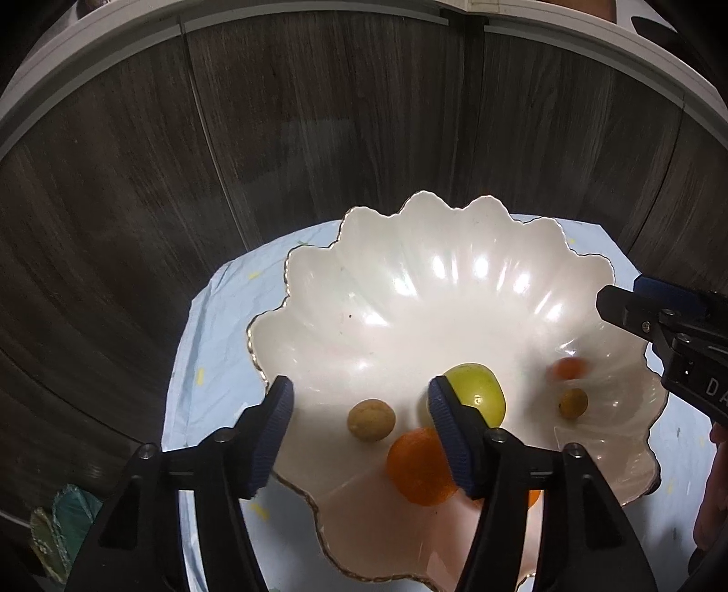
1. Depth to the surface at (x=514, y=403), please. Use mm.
About 171 mm.
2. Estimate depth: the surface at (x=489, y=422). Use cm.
About 13.0 cm.
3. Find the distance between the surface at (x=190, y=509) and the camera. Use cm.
About 13.0 cm.
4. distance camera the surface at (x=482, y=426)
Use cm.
About 8.1 cm.
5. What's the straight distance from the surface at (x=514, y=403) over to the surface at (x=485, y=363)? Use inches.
About 1.5 in.
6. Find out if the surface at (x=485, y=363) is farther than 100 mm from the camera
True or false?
True.
